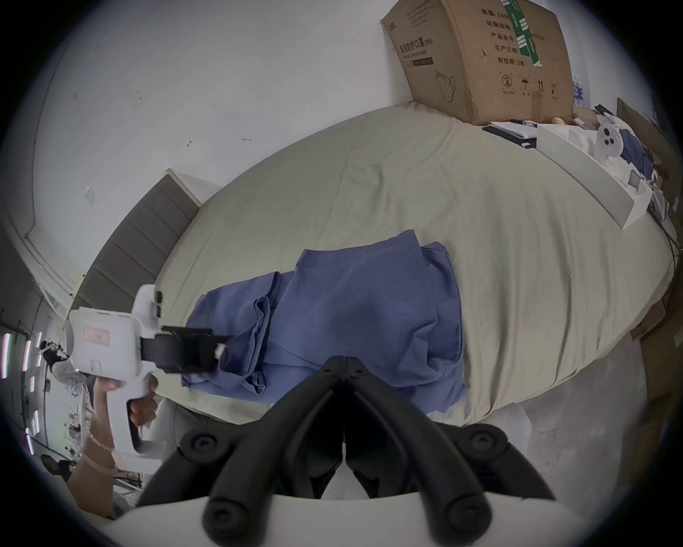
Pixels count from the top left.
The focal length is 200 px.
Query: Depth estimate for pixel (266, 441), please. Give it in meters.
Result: 0.044 m
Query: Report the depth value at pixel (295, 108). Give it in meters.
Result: 0.810 m
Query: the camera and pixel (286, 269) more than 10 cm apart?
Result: yep
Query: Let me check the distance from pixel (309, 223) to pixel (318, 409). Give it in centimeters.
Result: 34.4 cm
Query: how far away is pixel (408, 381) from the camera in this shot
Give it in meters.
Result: 0.144 m
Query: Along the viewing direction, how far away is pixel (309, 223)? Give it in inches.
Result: 14.7 in
